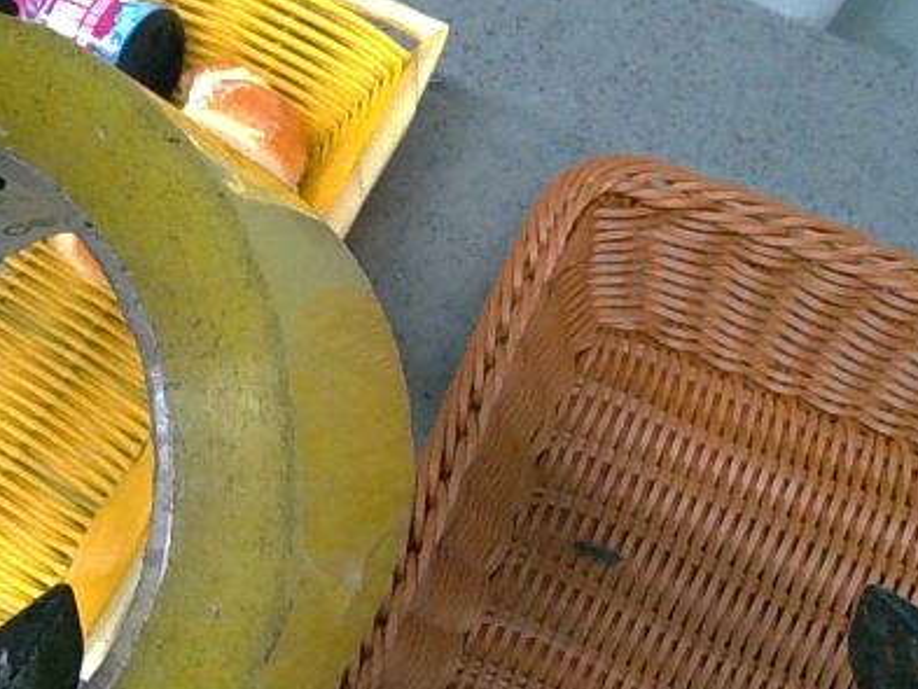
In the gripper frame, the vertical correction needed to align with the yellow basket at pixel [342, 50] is 0.5 inches up.
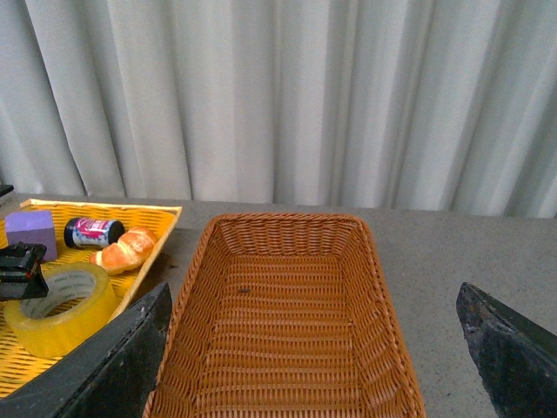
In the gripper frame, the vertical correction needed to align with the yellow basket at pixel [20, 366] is 10.7 inches down.
